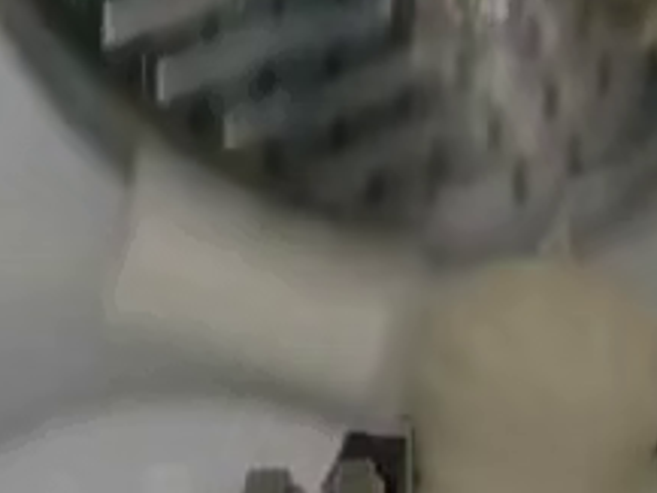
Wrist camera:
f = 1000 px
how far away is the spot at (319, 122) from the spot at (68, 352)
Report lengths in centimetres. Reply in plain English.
Just about 19.0cm.
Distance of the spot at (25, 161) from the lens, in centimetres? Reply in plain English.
Its depth is about 47.3cm.
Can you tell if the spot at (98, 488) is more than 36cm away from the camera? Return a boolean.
true
